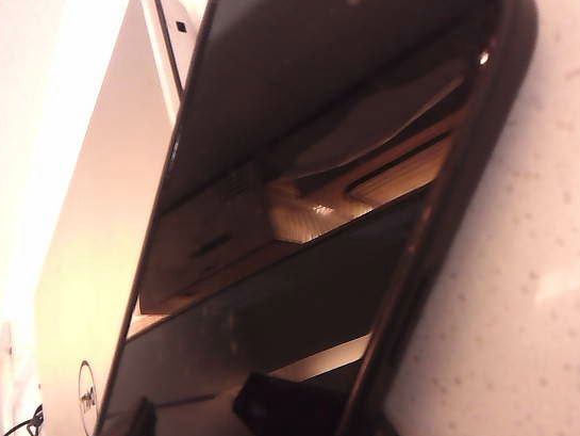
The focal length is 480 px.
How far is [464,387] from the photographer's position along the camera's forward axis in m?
0.081

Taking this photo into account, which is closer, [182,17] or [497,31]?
[497,31]

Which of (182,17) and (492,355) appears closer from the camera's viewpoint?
(492,355)

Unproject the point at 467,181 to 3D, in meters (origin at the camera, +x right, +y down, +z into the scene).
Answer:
(0.027, -0.006, 0.073)

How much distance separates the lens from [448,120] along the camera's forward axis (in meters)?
0.073

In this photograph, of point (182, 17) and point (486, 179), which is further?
point (182, 17)

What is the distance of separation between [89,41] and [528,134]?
0.241 metres

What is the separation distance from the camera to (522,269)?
7.5 centimetres

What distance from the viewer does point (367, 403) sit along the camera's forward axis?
84mm

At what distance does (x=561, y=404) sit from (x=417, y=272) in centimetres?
2.8

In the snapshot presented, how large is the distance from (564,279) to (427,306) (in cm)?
2.1

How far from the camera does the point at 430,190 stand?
74 mm

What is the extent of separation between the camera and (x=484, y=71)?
0.224 feet

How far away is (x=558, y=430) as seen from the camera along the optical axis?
0.071 metres

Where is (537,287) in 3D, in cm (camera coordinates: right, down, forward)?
(3.8, 1.1, 7.3)

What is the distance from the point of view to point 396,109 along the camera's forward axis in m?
0.081

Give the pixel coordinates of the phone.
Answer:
(309, 189)
